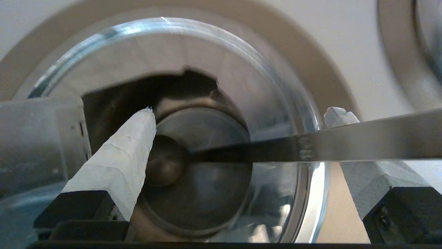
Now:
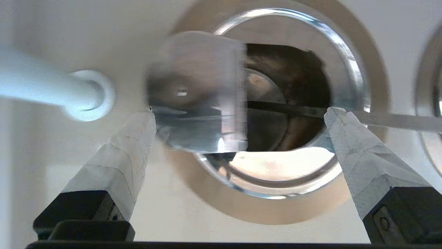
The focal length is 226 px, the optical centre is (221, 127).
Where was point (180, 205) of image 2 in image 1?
out of view
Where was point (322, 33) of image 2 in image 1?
[197, 36]
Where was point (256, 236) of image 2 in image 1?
out of view
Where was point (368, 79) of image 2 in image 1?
[294, 72]
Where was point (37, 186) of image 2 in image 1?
out of view
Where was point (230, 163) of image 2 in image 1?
out of view
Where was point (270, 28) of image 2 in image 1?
[117, 59]
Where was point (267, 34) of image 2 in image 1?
[114, 69]
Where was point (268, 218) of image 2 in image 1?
out of view
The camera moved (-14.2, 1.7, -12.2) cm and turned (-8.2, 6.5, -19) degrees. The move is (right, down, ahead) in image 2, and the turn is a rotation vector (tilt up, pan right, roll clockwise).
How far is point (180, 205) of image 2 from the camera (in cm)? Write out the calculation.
Match in image 1: out of view, so can't triangulate
Estimated depth: about 26.4 cm
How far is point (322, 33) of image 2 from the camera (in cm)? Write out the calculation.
Match in image 1: (197, 36)
Lens distortion: small
Corrected for the turn = (197, 36) rotated by (8.2, -6.5, 19) degrees = (208, -13)
Parallax in x = 208 - 322 = -114 px
Pixels from centre = 208 - 221 = -13 px
Depth = (focal length * move right - pixels from centre * move ahead) / parallax = (226 * (-14.2) - (-13) * (-12.2)) / (-114) = (-3209.2 - 158.6) / (-114) = -3367.8 / (-114) = 29.5 cm
